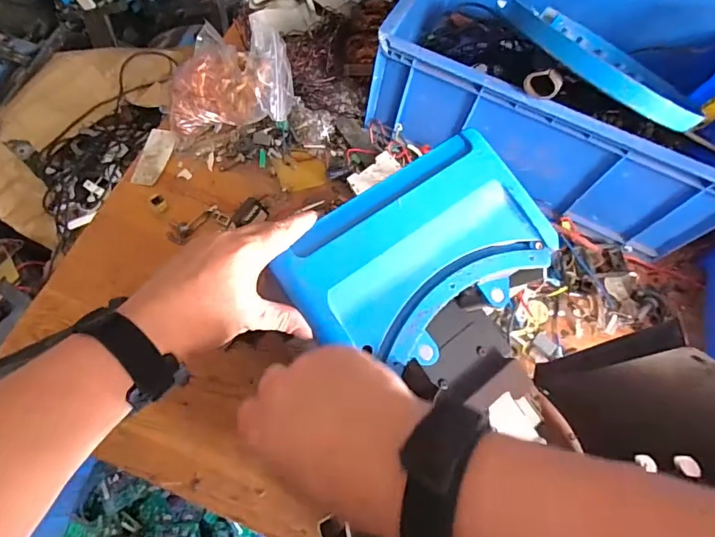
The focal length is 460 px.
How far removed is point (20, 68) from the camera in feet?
3.50

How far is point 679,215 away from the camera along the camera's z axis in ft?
1.99

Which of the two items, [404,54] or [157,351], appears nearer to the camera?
[157,351]

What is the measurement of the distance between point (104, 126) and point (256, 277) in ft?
3.09

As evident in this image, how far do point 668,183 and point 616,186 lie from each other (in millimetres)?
55

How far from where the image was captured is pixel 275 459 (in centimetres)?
24.9

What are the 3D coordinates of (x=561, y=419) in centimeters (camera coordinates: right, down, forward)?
(24.2, 17.8, 59.6)

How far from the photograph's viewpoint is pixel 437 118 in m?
0.63

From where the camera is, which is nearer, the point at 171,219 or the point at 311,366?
the point at 311,366

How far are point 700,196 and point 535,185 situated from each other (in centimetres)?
18.4

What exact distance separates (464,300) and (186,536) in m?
0.82

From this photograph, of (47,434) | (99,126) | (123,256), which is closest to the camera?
(47,434)

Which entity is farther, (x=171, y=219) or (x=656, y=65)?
(x=656, y=65)

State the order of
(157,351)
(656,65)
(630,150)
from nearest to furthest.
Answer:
(157,351)
(630,150)
(656,65)

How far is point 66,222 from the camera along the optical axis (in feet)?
3.01

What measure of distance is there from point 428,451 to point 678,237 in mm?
595

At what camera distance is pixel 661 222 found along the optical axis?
62.5 cm

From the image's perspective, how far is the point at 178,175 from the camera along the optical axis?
66.1cm

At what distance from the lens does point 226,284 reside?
0.31 meters

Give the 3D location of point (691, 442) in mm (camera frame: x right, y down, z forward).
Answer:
(282, 145, 432)

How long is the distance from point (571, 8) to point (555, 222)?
0.36 metres

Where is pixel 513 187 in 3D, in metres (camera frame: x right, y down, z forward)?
(0.132, -0.070, 0.402)

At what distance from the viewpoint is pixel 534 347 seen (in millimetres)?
623
